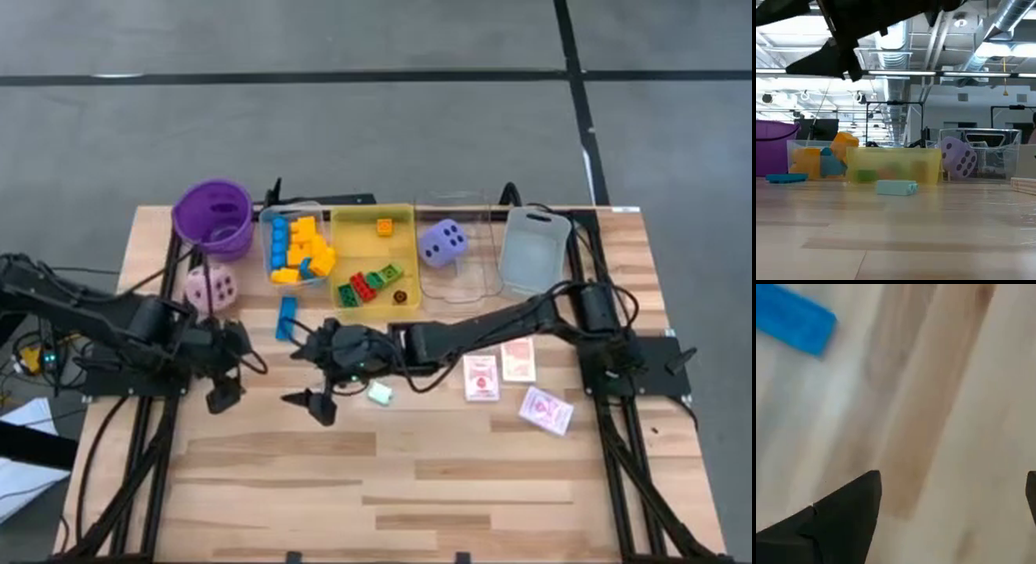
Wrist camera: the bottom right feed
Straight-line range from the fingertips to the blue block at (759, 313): 174 millimetres.
